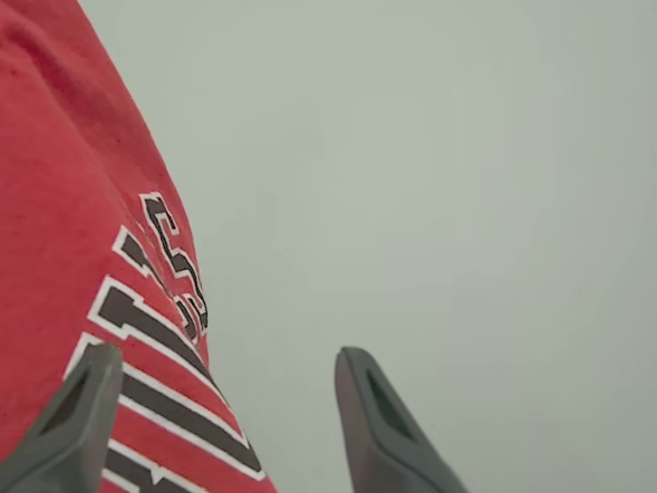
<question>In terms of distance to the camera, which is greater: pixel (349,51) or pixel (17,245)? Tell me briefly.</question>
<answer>It's pixel (349,51).</answer>
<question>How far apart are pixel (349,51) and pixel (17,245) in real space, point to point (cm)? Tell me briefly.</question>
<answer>Looks like 52.8 cm.</answer>
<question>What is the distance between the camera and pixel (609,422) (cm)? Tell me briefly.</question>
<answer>Its depth is about 59.2 cm.</answer>
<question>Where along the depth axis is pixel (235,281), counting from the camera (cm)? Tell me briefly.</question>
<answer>Somewhere near 70.2 cm.</answer>
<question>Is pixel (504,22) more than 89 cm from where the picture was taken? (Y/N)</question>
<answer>N.</answer>
